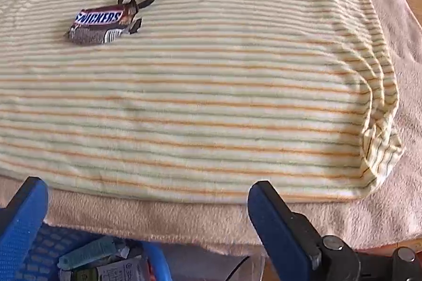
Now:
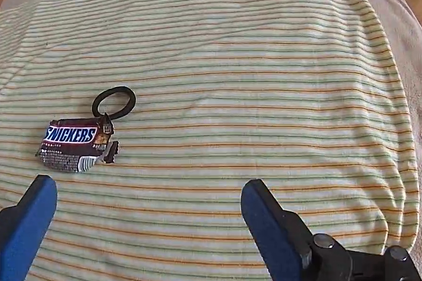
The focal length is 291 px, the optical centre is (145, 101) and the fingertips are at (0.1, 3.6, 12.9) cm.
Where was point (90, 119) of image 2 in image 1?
[117, 6]
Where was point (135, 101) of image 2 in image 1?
out of view
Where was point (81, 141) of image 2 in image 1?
[107, 22]
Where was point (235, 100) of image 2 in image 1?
out of view
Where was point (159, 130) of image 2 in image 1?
[175, 14]
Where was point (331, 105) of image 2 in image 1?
[314, 9]
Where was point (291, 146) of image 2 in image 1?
[283, 28]
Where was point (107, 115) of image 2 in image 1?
[132, 1]
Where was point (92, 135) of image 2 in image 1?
[118, 17]
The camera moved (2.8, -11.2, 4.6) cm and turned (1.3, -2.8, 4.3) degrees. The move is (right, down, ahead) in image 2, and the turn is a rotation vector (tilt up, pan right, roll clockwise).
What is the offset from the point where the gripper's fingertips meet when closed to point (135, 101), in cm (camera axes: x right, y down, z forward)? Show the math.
Same point in image 1: out of view, so can't triangulate
Depth ≈ 27.1 cm
Right of the camera = (x - centre x) × depth / focal length = (135 - 145) × 27.1 / 291 = -0.9 cm
Down from the camera = (y - centre y) × depth / focal length = (101 - 101) × 27.1 / 291 = 0.0 cm
Offset = (right, down, depth) - fingertips = (-0.9, 0.0, 27.1) - (0.1, 3.6, 12.9) = (-1.0, -3.6, 14.2) cm
Between the fingers? no
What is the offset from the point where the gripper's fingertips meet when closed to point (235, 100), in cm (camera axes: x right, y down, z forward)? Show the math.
Same point in image 1: out of view, so can't triangulate
Depth ≈ 24.5 cm
Right of the camera ≈ 7.8 cm
Down from the camera ≈ 0.0 cm
Offset = (right, down, depth) - fingertips = (7.8, 0.0, 24.5) - (0.1, 3.6, 12.9) = (7.7, -3.6, 11.6) cm
Between the fingers? no
